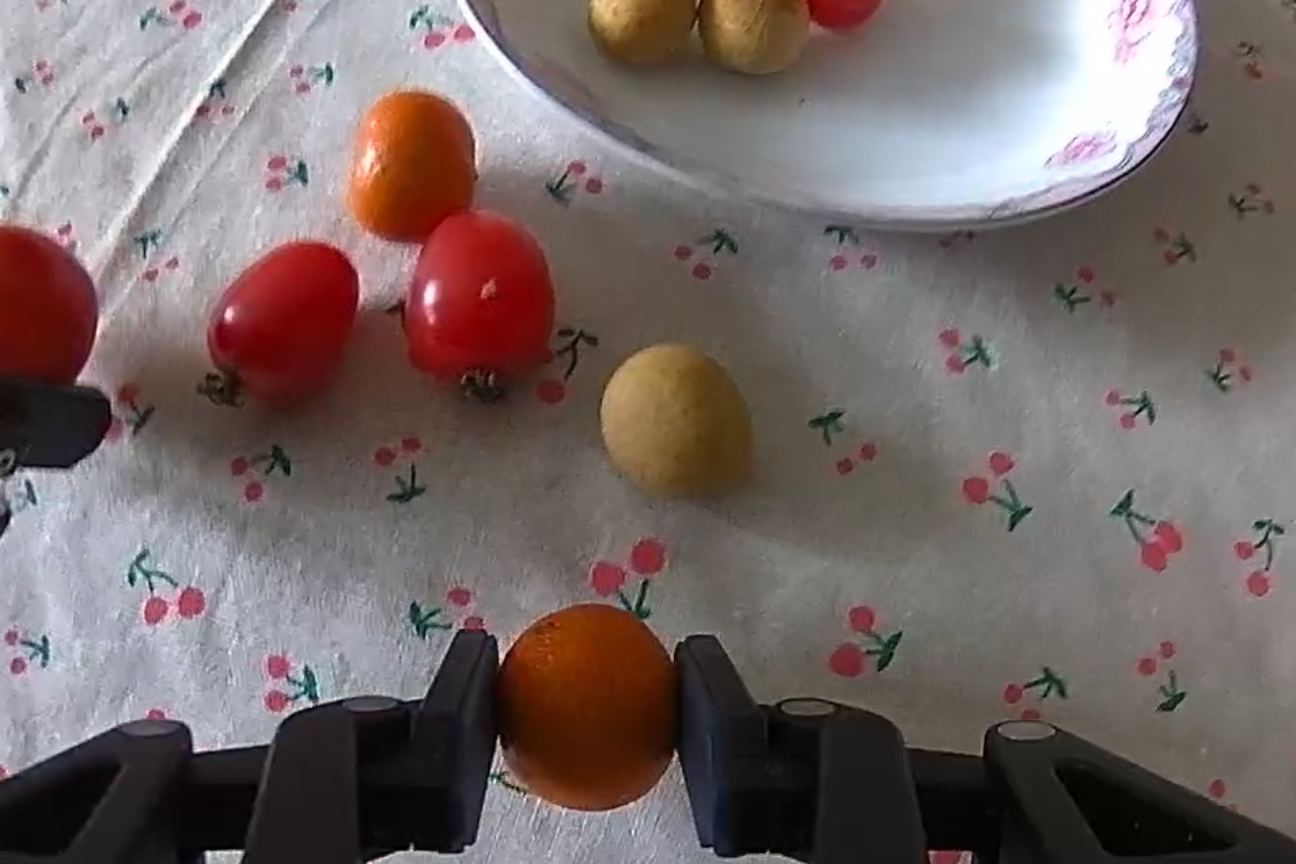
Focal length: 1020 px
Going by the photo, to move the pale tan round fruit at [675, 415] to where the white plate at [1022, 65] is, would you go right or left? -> Right.
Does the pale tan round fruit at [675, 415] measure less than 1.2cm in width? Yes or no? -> No.
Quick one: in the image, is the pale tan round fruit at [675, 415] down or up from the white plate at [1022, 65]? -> Down.
